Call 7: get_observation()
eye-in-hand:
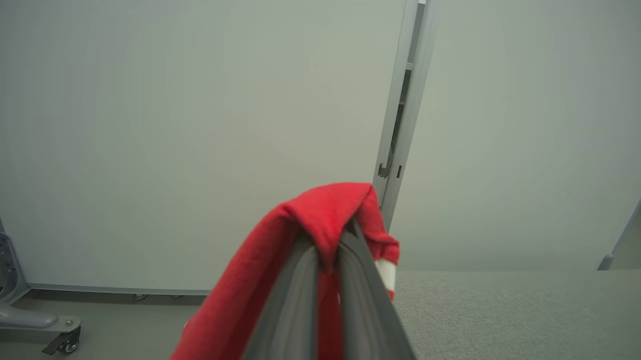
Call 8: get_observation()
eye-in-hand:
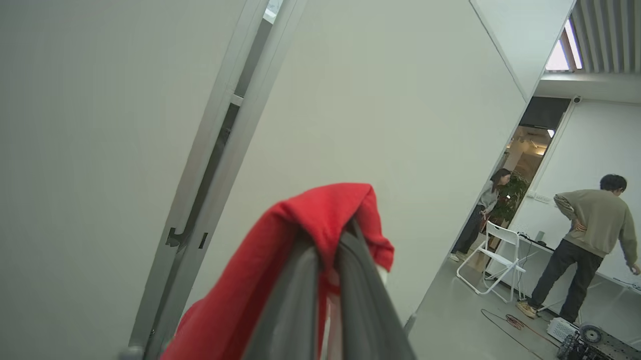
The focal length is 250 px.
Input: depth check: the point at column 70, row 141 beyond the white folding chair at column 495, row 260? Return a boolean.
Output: False
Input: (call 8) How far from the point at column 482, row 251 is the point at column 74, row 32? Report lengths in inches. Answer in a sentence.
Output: They're about 136 in apart.
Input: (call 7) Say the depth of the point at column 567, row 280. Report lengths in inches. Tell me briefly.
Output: 18 in.
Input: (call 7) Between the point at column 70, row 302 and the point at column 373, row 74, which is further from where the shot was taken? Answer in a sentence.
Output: That would be the point at column 70, row 302.
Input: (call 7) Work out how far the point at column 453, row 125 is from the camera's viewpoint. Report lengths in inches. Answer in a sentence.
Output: The depth is 26 in.
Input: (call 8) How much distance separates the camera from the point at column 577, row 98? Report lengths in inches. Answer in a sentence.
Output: It's about 109 in away.
